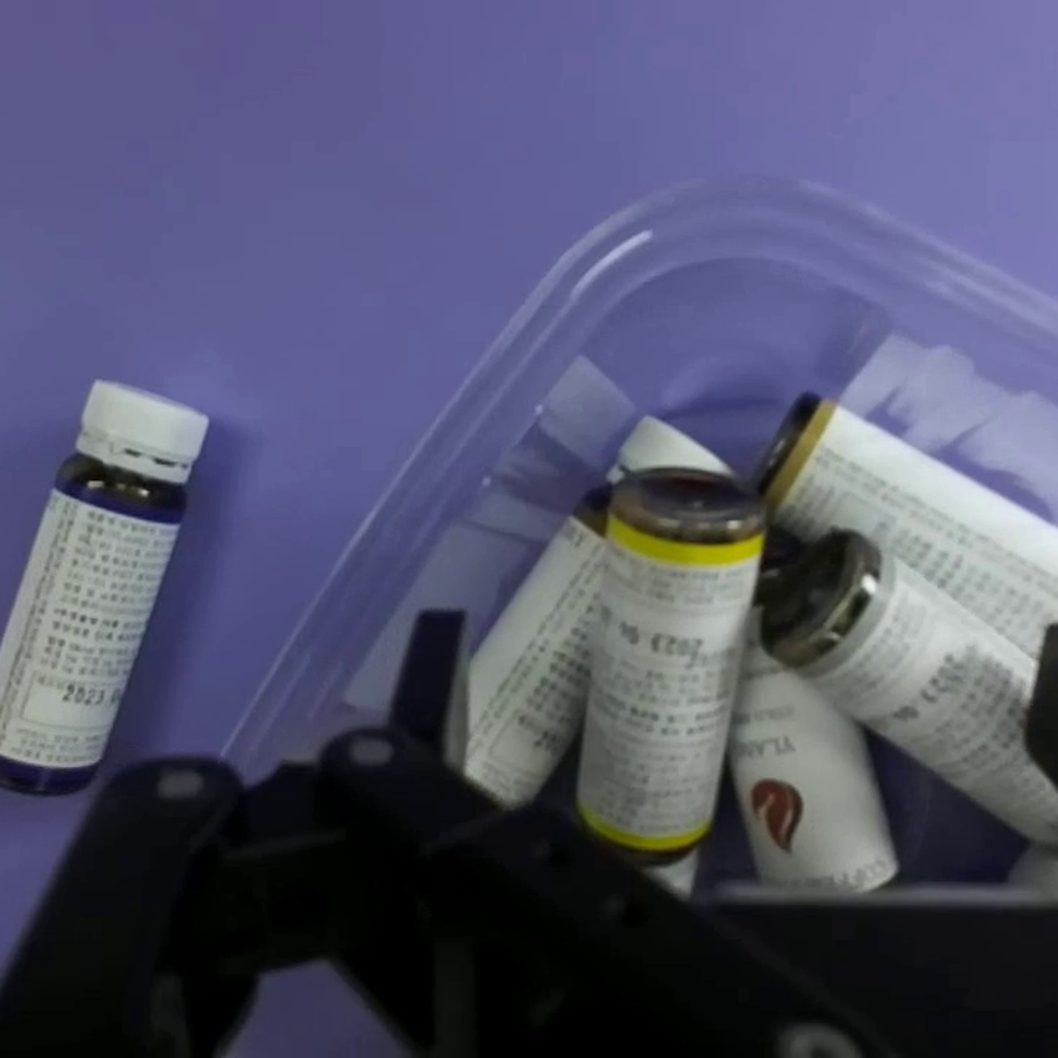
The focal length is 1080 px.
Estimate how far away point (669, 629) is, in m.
0.161
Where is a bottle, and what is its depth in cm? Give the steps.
Location: (115, 501)
Opposite edges: (21, 791), (153, 395)
Size in pixels = √((153 − 21)² + (791 − 395)²) = 417 px
Physical size ≈ 7.8 cm
Depth = focal length × physical size ÷ size in pixels = 1080 × 7.8 ÷ 417 = 20.2 cm
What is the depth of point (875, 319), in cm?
20.3
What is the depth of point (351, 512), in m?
0.217
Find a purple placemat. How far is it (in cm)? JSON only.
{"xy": [232, 203], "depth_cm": 22.0}
